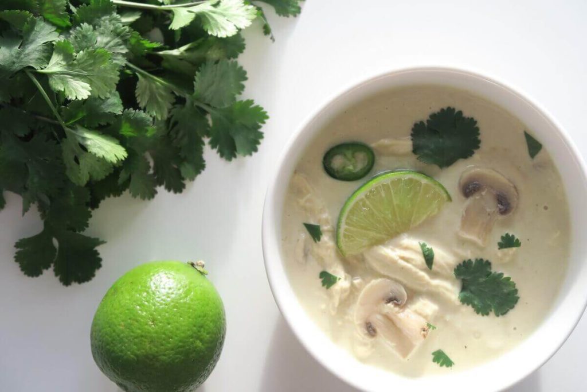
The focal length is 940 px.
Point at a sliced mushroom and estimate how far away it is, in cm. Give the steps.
Location: (389, 317)
Edges: (363, 288), (417, 346)
Span in the image = √((417 - 363)² + (346 - 288)²) = 79 px
Actual span ≈ 3.3 cm
Depth = focal length · actual span / span in the image = 940 · 3.3 / 79 = 39.3 cm
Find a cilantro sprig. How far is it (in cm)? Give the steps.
Location: (445, 138)
Edges: (412, 146), (478, 129)
Span in the image = √((478 - 412)² + (146 - 129)²) = 68 px
Actual span ≈ 2.9 cm
Depth = focal length · actual span / span in the image = 940 · 2.9 / 68 = 40.1 cm
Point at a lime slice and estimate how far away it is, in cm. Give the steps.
Location: (388, 209)
Edges: (336, 236), (438, 182)
Span in the image = √((438 - 336)² + (236 - 182)²) = 115 px
Actual span ≈ 4.8 cm
Depth = focal length · actual span / span in the image = 940 · 4.8 / 115 = 39.2 cm
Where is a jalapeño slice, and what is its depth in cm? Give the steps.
Location: (348, 161)
Edges: (323, 165), (374, 156)
Span in the image = √((374 - 323)² + (165 - 156)²) = 52 px
Actual span ≈ 2.2 cm
Depth = focal length · actual span / span in the image = 940 · 2.2 / 52 = 39.8 cm
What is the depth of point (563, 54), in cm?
42.5
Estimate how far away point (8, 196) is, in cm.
43.3
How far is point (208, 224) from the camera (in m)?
0.430
